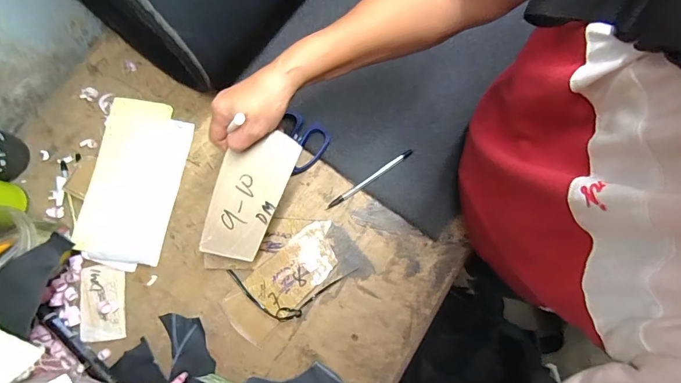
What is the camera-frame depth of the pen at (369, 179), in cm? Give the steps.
Opposite edges: (326, 208), (413, 150)
True span across the line of sight ≈ 14.3 cm
Span in the image = √((413 − 326)² + (208 − 150)²) = 105 px
Focal length ≈ 360 px
Depth = focal length × true span ÷ span in the image = 360 × 14.3 ÷ 105 = 49.0 cm
